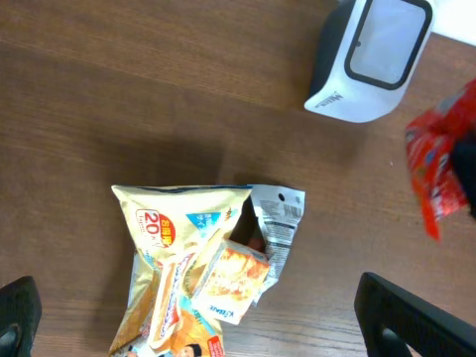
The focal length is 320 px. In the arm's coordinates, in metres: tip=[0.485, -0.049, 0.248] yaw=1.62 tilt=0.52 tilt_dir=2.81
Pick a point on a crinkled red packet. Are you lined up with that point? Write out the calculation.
Crinkled red packet: pixel (473, 117)
Spot straight below the gripper: (154, 223)
Offset right in the picture ≈ 0.291 m
Offset up in the picture ≈ 0.098 m
Picture right, in the arm's axes = (cos(yaw), sin(yaw)) = (cos(1.62), sin(1.62)) = (-0.049, 0.999)
Picture up, in the arm's axes = (-sin(yaw), cos(yaw)) = (-0.999, -0.049)
Move = offset right * picture right + offset up * picture up = 0.291 * (-0.049, 0.999) + 0.098 * (-0.999, -0.049) = (-0.112, 0.286) m
New position = tip + move = (0.485, -0.049) + (-0.112, 0.286) = (0.373, 0.237) m
Distance to move = sqrt((-0.112)^2 + 0.286^2) = 0.307 m
Lined up (within 0.02 m)? 0.307 >= 0.02, so no
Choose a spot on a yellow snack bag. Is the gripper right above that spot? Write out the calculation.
Yellow snack bag: pixel (180, 218)
Spot straight below the gripper: (154, 223)
Offset right in the picture ≈ 0.024 m
Offset up in the picture ≈ 0.004 m
Picture right, in the arm's axes = (cos(yaw), sin(yaw)) = (cos(1.62), sin(1.62)) = (-0.049, 0.999)
Picture up, in the arm's axes = (-sin(yaw), cos(yaw)) = (-0.999, -0.049)
Move = offset right * picture right + offset up * picture up = 0.024 * (-0.049, 0.999) + 0.004 * (-0.999, -0.049) = (-0.005, 0.024) m
New position = tip + move = (0.485, -0.049) + (-0.005, 0.024) = (0.480, -0.025) m
Distance to move = sqrt((-0.005)^2 + 0.024^2) = 0.025 m
Lined up (within 0.02 m)? 0.025 >= 0.02, so no
